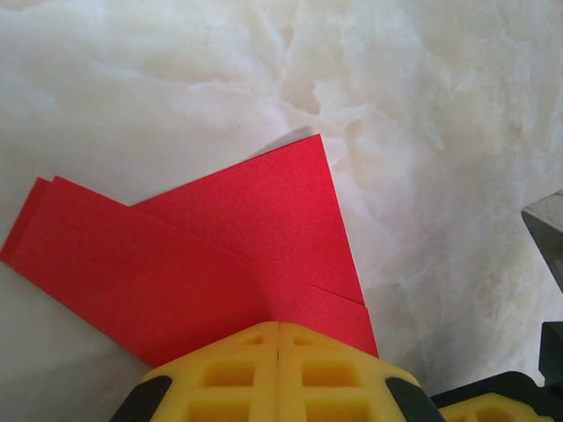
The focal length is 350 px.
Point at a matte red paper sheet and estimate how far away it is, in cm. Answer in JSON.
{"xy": [167, 290], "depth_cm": 7.6}
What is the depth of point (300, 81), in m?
0.097
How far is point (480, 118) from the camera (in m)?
0.161
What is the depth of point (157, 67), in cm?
7.4
